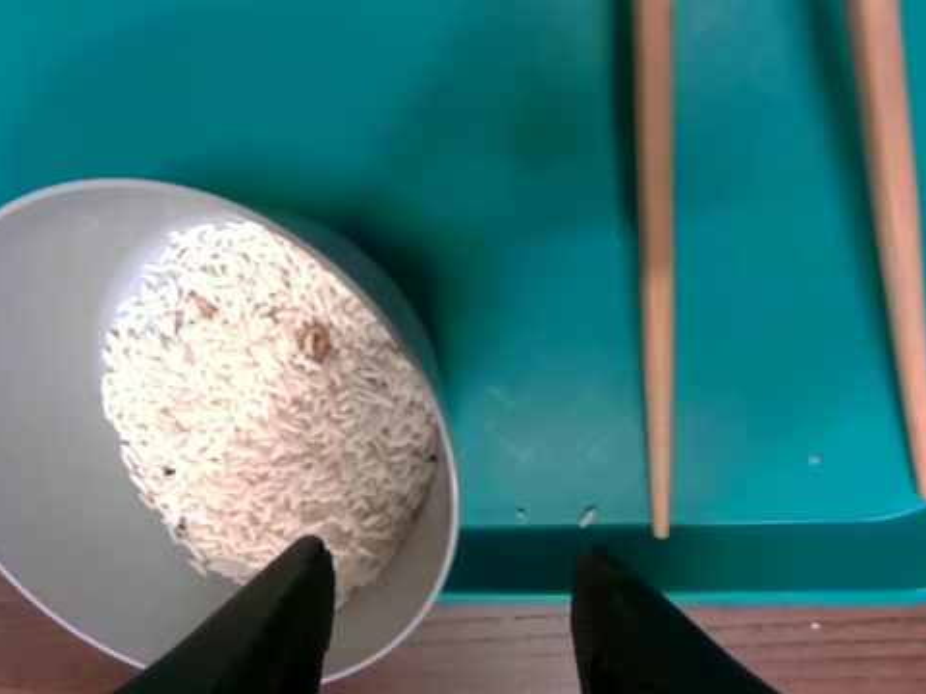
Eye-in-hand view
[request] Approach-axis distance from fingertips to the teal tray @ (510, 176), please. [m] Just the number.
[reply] 0.08
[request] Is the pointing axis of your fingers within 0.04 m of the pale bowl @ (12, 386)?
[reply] no
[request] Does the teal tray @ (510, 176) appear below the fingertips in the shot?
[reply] no
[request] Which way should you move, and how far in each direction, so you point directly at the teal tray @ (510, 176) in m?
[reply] right 0.01, then up 0.04
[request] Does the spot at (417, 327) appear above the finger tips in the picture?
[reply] yes
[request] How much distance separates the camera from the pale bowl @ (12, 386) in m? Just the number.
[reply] 0.15
